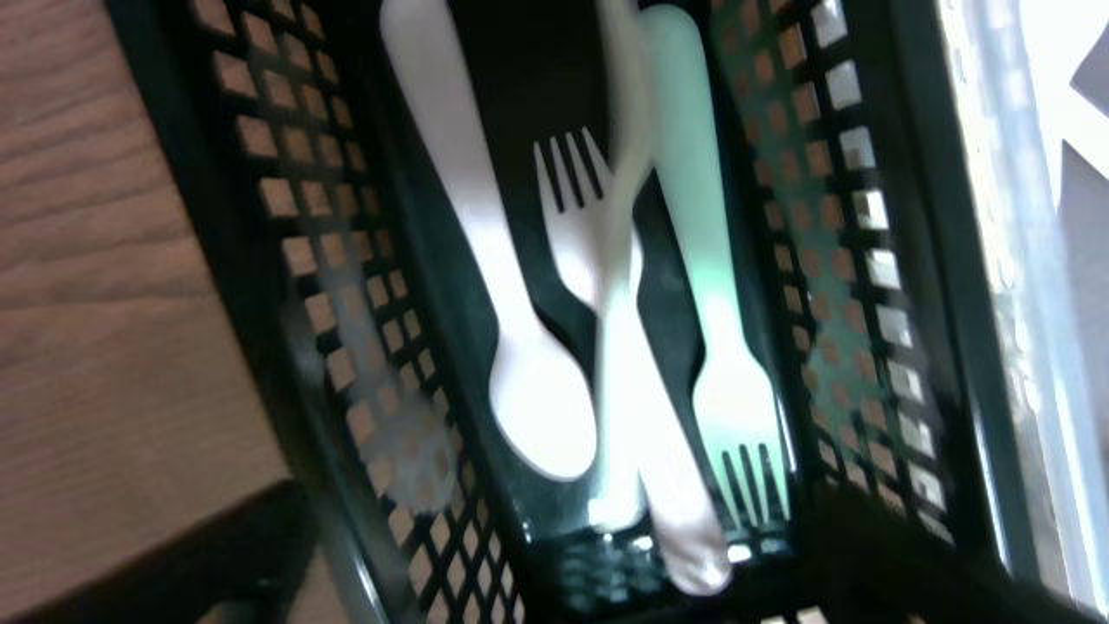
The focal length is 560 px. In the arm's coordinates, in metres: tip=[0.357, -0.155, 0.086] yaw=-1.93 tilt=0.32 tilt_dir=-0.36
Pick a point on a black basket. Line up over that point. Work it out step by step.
Black basket: pixel (330, 233)
Where the gripper would land: (555, 382)
Gap right in the picture: about -0.051 m
Gap up in the picture: about 0.046 m
Picture right, in the arm's axes = (cos(yaw), sin(yaw)) = (cos(-1.93), sin(-1.93)) = (-0.352, -0.936)
Picture up, in the arm's axes = (-sin(yaw), cos(yaw)) = (0.936, -0.352)
Move = gap right * picture right + gap up * picture up = -0.051 * (-0.352, -0.936) + 0.046 * (0.936, -0.352) = (0.061, 0.032) m
Goal = tip + move = (0.357, -0.155) + (0.061, 0.032) = (0.418, -0.123) m
Distance to move = sqrt(0.061^2 + 0.032^2) = 0.069 m
Already lined up (within 0.02 m)? 0.069 >= 0.02, so no
